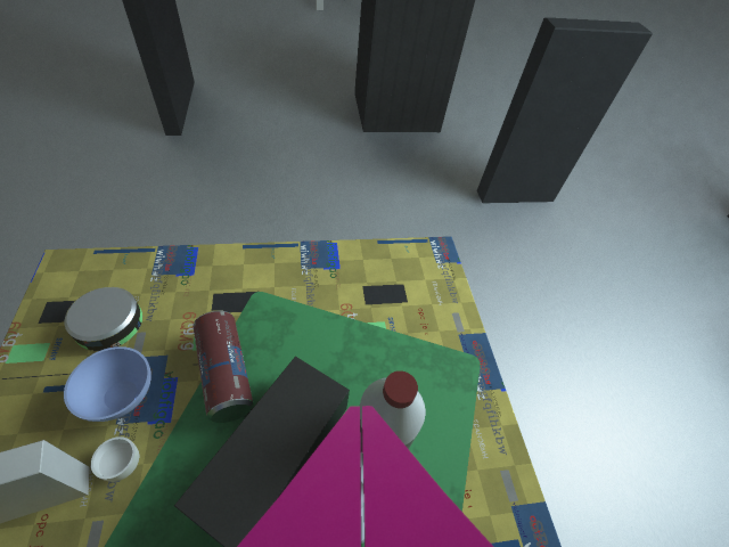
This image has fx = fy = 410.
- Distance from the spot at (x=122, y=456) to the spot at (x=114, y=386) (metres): 0.089
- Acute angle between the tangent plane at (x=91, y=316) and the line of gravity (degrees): 90
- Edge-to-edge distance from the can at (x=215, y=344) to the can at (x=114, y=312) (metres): 0.080
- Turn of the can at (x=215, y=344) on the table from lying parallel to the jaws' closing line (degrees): 70
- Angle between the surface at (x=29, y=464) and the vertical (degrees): 90
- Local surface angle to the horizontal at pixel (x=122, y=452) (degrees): 0
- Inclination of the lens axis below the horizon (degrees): 51
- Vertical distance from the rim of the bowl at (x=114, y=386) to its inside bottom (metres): 0.040
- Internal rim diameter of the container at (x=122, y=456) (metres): 0.039
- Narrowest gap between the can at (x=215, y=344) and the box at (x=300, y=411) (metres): 0.015
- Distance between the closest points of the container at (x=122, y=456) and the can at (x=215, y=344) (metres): 0.080
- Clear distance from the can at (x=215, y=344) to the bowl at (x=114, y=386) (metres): 0.053
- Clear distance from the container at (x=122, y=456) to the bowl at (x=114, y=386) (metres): 0.020
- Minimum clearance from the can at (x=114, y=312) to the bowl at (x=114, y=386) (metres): 0.026
